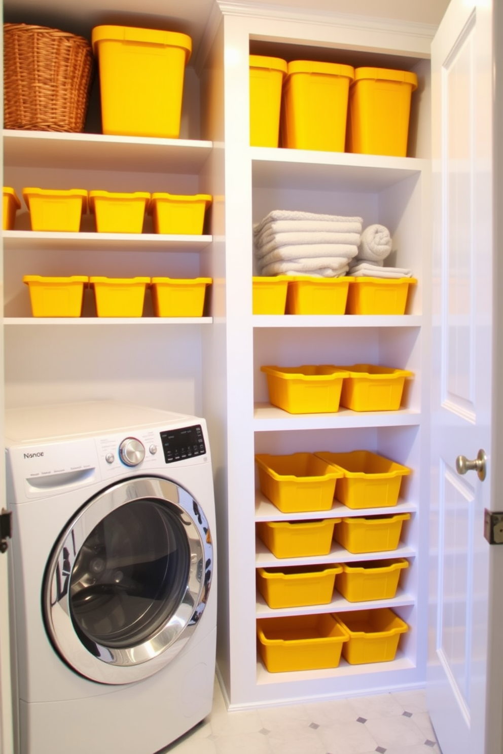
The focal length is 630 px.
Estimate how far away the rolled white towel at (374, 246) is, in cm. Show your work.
Edges: (374, 224), (374, 263)
True size ~ 13.9 cm
Size in pixels = 263 - 224 = 39 px
Depth = focal length * true size / size in pixels = 630 * 13.9 / 39 = 224.5 cm
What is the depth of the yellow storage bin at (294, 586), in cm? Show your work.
Edges: (256, 577), (341, 572)
True size ~ 29.6 cm
Size in pixels = sqrt((341 - 256)**2 + (577 - 572)**2) = 85 px
Depth = focal length * true size / size in pixels = 630 * 29.6 / 85 = 219.4 cm
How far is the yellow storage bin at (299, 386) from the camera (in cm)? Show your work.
Edges: (264, 372), (349, 372)
True size ~ 29.7 cm
Size in pixels = 349 - 264 = 85 px
Depth = focal length * true size / size in pixels = 630 * 29.7 / 85 = 220.1 cm
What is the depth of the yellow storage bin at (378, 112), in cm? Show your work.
Edges: (383, 68), (383, 155)
True size ~ 30.8 cm
Size in pixels = 155 - 68 = 87 px
Depth = focal length * true size / size in pixels = 630 * 30.8 / 87 = 223.0 cm
